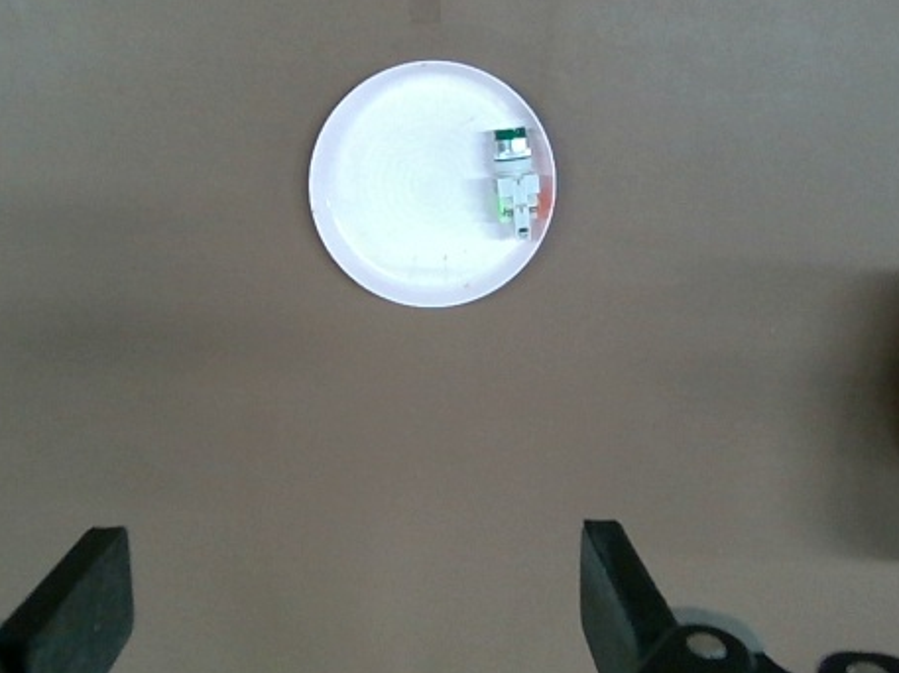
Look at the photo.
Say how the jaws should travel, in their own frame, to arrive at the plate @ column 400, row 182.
right 0.3 centimetres; up 7.7 centimetres; forward 42.7 centimetres
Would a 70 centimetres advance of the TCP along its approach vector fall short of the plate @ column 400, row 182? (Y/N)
N
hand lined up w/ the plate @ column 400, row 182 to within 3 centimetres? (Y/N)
N
